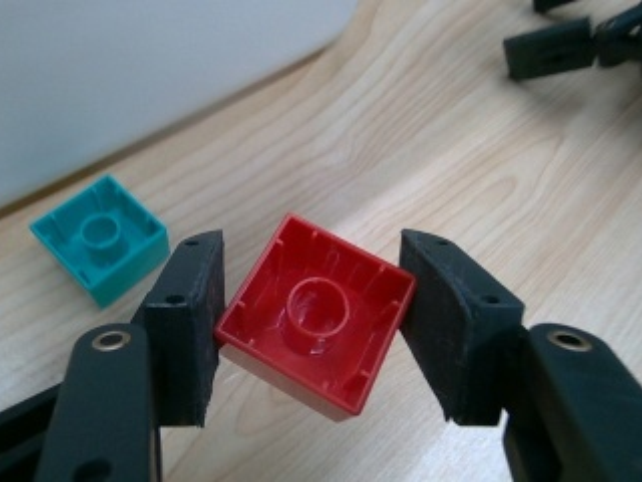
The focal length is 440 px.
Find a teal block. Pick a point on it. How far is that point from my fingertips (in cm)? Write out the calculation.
Where the fingertips would meet: at (309, 266), depth ≈ 11.2 cm
Teal block: at (99, 237), depth ≈ 14.8 cm
Forward = object depth − fingertip depth = 14.8 − 11.2 = 3.6 cm
Right of the fingertips ≈ -6.8 cm
Down from the fingertips ≈ -0.8 cm
Straight-line distance = √(forward² + right² + down²) = √(3.6² + (-6.8)² + (-0.8)²) = 7.7 cm
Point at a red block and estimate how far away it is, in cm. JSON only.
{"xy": [313, 314], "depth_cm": 9.8}
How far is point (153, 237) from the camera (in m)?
0.142
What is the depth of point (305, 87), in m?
0.220
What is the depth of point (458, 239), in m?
0.187
